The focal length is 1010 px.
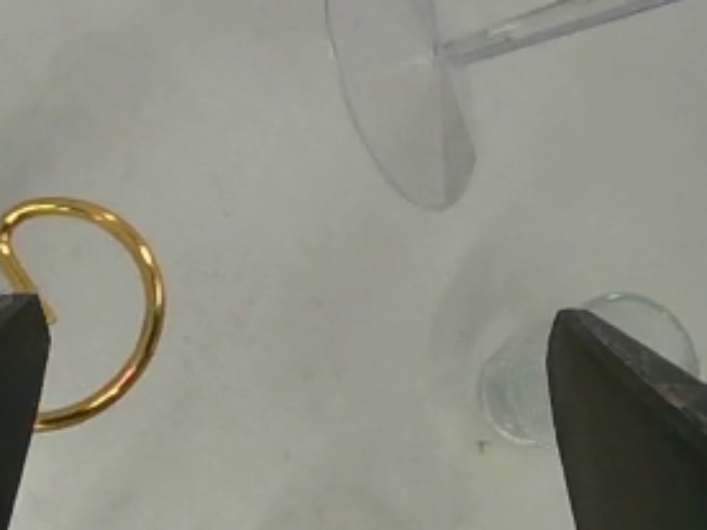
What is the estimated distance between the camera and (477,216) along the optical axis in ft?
1.871

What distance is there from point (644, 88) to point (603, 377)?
0.535 m

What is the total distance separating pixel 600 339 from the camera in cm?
12.6

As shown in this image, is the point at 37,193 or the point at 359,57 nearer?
the point at 37,193

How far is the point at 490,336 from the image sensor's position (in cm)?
55.6

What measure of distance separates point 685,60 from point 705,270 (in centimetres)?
13.6

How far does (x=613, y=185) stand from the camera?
598 millimetres

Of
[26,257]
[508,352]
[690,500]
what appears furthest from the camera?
[508,352]

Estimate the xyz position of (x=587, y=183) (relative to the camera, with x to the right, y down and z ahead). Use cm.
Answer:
(13.8, -4.9, 59.4)

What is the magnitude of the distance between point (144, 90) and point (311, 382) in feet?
0.587

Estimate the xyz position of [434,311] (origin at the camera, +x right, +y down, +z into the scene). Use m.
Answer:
(0.043, 0.024, 0.550)

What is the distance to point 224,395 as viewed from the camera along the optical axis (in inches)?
20.07

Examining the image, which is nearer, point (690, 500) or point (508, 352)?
point (690, 500)

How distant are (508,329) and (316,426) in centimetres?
12.1

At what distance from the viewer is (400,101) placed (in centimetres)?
57.4

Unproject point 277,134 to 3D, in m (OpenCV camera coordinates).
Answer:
(-0.042, -0.072, 0.549)

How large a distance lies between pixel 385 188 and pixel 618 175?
146mm

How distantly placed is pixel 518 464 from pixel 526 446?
1.1 cm

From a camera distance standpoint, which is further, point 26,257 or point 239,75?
point 239,75

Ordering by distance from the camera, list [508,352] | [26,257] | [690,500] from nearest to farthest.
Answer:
[690,500], [26,257], [508,352]

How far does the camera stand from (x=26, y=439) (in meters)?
0.146

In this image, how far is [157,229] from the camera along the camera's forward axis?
520 mm

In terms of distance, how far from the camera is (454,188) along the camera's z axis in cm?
57.0
